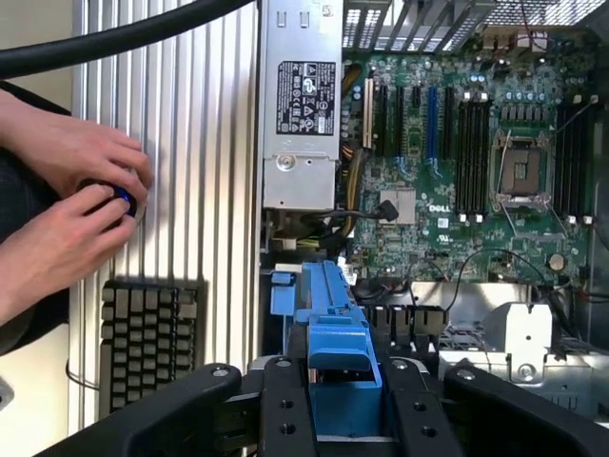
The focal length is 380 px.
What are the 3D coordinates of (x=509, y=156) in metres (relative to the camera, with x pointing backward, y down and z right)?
(-0.469, -0.096, 0.259)

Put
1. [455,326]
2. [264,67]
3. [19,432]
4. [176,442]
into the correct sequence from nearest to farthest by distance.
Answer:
[176,442] < [264,67] < [455,326] < [19,432]

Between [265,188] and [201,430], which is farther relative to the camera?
[265,188]

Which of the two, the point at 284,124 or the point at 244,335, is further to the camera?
the point at 244,335

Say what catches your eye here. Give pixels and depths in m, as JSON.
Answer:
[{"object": "keyboard", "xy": [147, 333], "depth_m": 0.468}, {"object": "blue carrier", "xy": [338, 333], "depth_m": 0.114}]

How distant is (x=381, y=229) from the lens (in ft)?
1.567

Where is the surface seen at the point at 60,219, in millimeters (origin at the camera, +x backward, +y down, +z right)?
(-379, -13, -250)

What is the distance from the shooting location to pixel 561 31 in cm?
44.1

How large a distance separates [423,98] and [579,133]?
201mm

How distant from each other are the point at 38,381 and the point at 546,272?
2.476 ft

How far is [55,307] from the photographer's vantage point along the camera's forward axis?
1.688 ft

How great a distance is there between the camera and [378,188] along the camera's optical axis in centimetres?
47.5

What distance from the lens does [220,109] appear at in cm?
49.5

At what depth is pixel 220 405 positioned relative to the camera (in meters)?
0.096

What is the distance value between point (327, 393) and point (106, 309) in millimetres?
451

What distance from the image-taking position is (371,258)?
479 millimetres

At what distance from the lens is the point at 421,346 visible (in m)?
0.400

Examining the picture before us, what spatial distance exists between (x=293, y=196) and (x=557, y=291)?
385 millimetres
